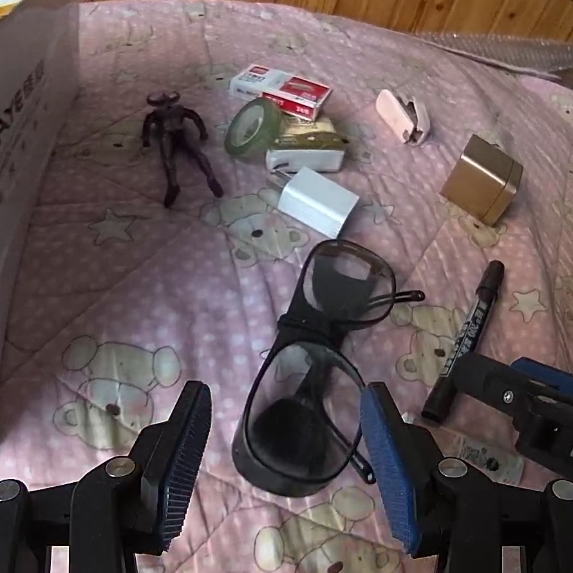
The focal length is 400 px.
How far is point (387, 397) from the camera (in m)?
0.11
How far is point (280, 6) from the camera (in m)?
0.46
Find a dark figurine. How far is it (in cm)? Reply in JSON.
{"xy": [167, 118], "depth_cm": 26.0}
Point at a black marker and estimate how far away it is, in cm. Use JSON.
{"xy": [442, 394], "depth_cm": 18.9}
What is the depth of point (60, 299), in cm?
18.5
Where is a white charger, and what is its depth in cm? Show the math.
Position in the image: (310, 197)
Opposite edges: (286, 184), (346, 218)
Apparent size = √((346 − 286)² + (218 − 184)²) = 69 px
Real size ≈ 4.2 cm
Distance = focal length × real size ÷ apparent size = 400 × 4.2 ÷ 69 = 24.3 cm
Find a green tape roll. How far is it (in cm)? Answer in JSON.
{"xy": [256, 124], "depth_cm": 25.5}
